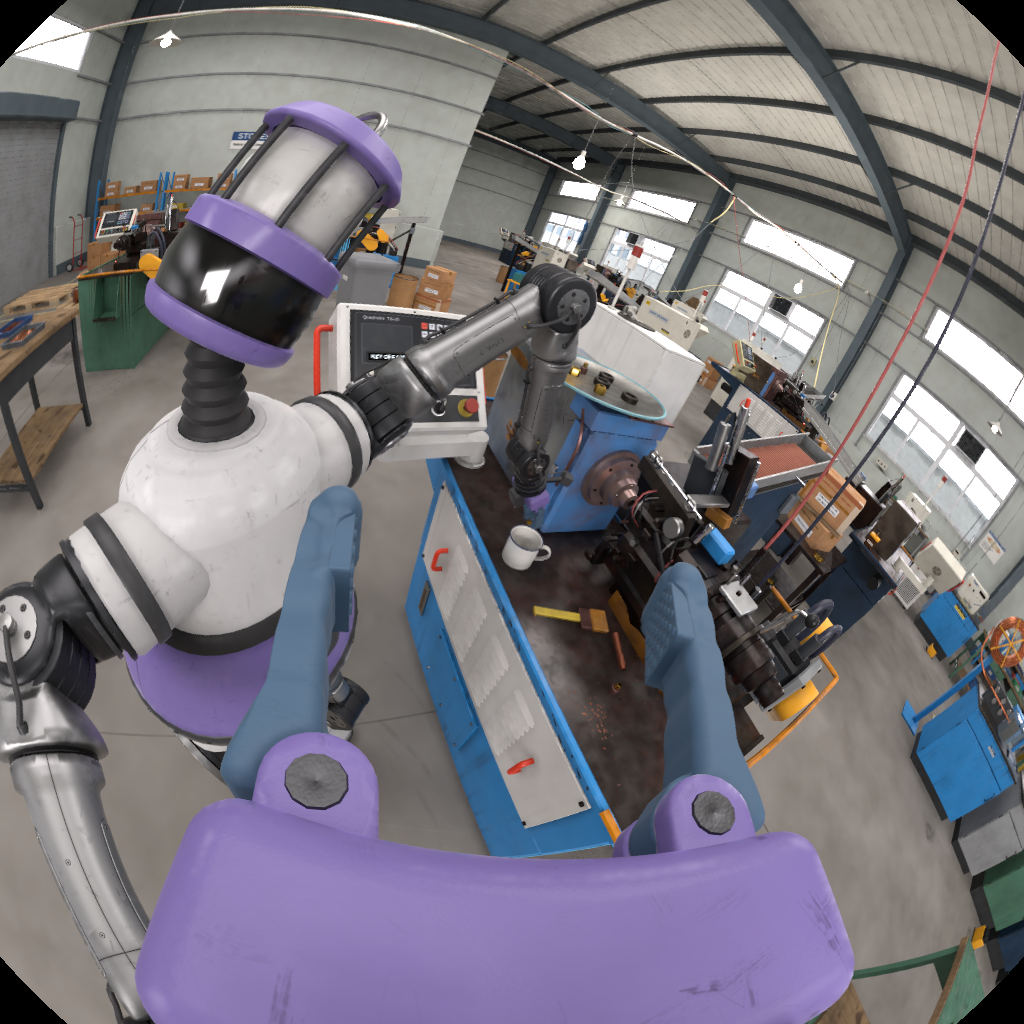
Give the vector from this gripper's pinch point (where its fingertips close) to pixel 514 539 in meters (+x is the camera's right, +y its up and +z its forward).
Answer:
(0.006, -0.055, 0.928)

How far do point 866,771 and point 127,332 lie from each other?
6.443 m

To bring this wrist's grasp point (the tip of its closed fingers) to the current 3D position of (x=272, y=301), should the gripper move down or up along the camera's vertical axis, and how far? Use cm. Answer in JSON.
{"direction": "up", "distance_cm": 16.0}

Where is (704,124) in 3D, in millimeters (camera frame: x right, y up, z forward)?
(4807, 9676, 6078)

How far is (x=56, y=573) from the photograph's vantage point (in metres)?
0.168

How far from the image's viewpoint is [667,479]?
0.923m

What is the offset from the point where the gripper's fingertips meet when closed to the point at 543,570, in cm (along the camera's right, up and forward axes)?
(8.2, -13.6, 92.1)

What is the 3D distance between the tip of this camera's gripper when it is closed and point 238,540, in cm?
28.3

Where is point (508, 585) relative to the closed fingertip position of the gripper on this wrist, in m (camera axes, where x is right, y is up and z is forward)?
(-0.009, -0.161, 0.842)

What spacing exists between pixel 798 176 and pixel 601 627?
466.92 inches

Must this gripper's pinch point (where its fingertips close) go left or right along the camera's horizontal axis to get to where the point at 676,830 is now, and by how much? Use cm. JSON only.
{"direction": "right", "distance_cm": 2.6}

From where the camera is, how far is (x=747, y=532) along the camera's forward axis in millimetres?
1655

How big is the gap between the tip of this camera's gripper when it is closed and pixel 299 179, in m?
0.285

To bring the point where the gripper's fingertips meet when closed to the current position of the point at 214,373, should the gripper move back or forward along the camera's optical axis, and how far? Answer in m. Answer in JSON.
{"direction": "forward", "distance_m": 0.119}

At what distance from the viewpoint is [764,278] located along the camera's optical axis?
8431mm

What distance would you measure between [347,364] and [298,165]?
696 mm

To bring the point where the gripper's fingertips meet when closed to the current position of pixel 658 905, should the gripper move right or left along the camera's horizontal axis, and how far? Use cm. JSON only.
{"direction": "right", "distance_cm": 1.6}

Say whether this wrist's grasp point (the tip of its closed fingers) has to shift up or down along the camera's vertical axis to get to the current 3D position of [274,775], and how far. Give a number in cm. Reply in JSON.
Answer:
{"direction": "down", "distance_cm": 2.0}

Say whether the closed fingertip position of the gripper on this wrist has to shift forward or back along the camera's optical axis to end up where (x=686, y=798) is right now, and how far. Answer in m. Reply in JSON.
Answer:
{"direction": "back", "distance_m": 0.081}

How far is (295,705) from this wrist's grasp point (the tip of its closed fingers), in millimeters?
88
